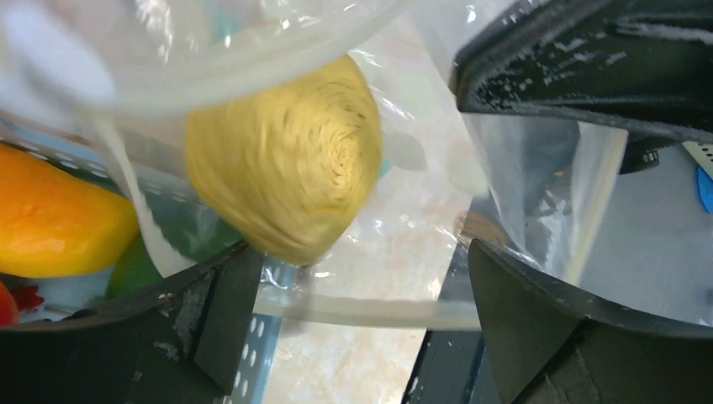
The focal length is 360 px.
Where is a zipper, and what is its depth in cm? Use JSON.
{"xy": [370, 311], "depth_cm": 30.4}
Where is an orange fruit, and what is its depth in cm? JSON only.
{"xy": [51, 223], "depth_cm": 17.2}
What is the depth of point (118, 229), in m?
0.193
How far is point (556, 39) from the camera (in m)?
0.079
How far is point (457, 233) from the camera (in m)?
0.361
